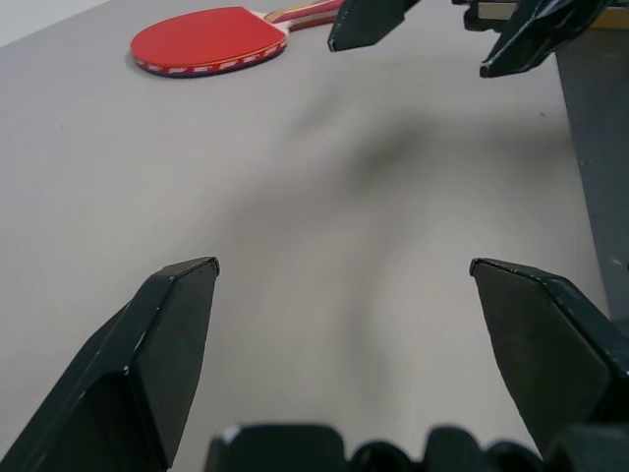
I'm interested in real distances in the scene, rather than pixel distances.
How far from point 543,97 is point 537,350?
0.311 meters

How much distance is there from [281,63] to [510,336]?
360mm

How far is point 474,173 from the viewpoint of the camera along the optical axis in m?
0.246

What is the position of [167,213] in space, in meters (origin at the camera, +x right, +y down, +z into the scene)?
(-0.088, -0.016, 0.232)

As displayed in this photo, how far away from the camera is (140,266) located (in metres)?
0.204

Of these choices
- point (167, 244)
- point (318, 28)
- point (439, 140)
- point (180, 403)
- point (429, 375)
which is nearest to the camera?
point (180, 403)

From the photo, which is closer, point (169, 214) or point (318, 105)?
point (169, 214)

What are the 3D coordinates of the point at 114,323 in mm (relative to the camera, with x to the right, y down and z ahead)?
(-35, 14, 67)

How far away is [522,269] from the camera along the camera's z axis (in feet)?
0.278

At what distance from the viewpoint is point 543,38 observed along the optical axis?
11.7 cm

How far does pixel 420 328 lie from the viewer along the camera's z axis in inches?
6.73

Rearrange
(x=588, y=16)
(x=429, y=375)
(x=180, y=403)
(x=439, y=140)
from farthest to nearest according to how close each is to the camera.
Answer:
(x=439, y=140), (x=429, y=375), (x=588, y=16), (x=180, y=403)

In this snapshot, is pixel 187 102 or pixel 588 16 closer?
pixel 588 16

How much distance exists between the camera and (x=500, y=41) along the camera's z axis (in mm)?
115

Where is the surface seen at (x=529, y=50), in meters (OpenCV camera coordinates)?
(0.066, -0.058, 0.116)

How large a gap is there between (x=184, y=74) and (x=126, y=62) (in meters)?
0.090

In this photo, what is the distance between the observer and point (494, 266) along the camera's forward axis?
0.096 metres

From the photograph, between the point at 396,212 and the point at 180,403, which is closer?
the point at 180,403

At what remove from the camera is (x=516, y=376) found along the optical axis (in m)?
0.081

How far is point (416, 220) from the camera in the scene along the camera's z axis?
8.56 inches

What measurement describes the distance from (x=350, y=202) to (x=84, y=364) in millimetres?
185

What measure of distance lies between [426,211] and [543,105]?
0.169 metres

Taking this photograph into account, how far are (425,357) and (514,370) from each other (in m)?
0.083
